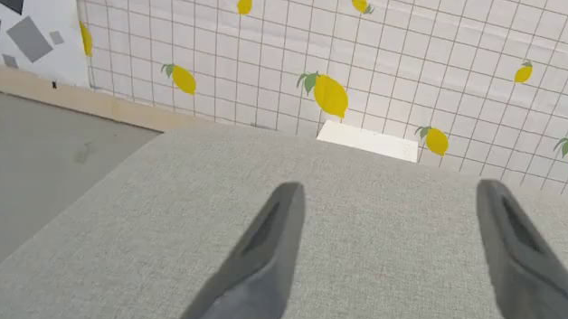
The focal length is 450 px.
Prompt: Depth reading at the point at (239, 99), in meters? Leave out the unit.
Response: 1.060

Prompt: Using depth, how far is the point at (209, 83) from the point at (4, 226), in meters? Leave out the unit.
Response: 0.477

Prompt: Check whether the distance from the camera to the point at (49, 1) exceeds 0.52 meters. Answer yes or no.
Response: yes

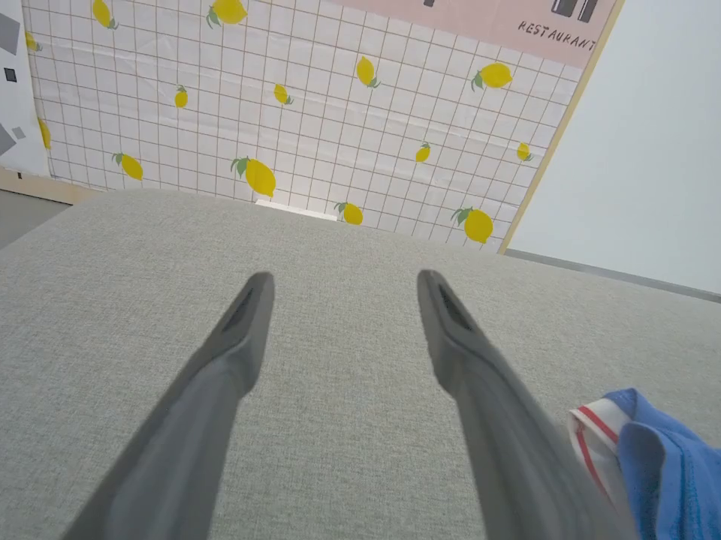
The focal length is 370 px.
Prompt: Depth reading at the point at (502, 118), in meters? Leave out the unit.
Response: 0.857

Prompt: Using depth, how far is the point at (61, 398) from the point at (375, 61), in meters? Leave out the unit.
Response: 0.826

Prompt: Check whether the distance from the camera to the point at (638, 412) exceeds 0.5 meters. Answer yes or no.
Response: no

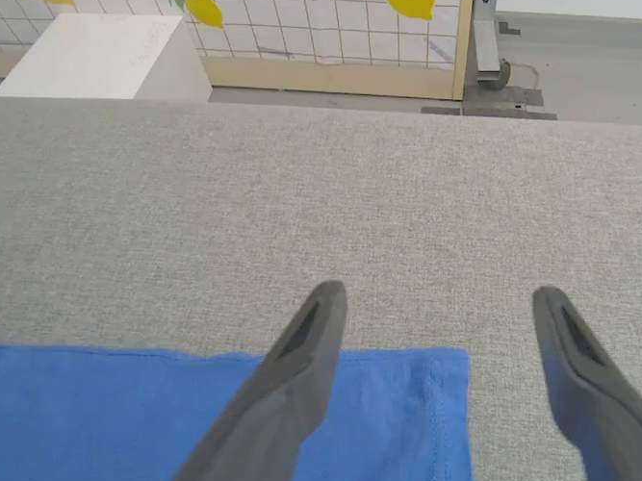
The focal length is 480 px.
Prompt: Depth reading at the point at (624, 141), in meters? Leave out the unit.
Response: 0.303

Prompt: Using depth, how far is the point at (200, 377) from the point at (460, 87), in meters? Leave out the unit.
Response: 0.763

Prompt: Check whether the distance from the camera to the point at (460, 87) exceeds 2 meters. Answer yes or no.
Response: no

